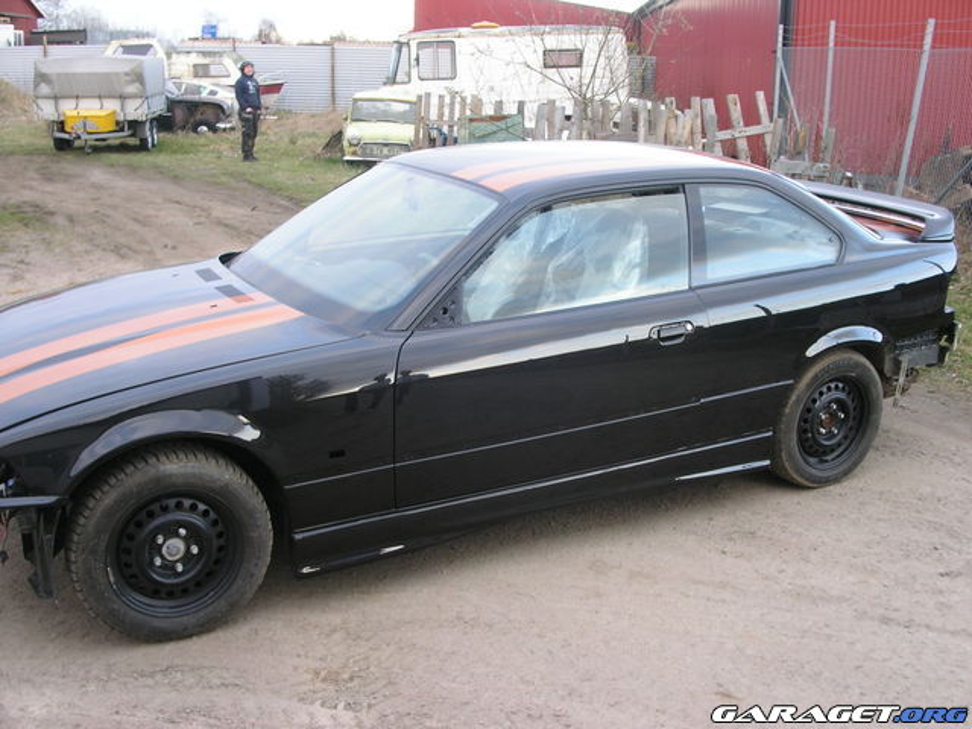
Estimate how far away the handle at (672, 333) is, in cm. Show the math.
Endpoints: (649, 337), (695, 329)
Physical size ≈ 16.8 cm
Apparent size = sqrt((695 - 649)^2 + (337 - 329)^2) = 47 px
Focal length ≈ 1070 px
Depth = focal length * physical size / apparent size = 1070 * 16.8 / 47 = 382.5 cm
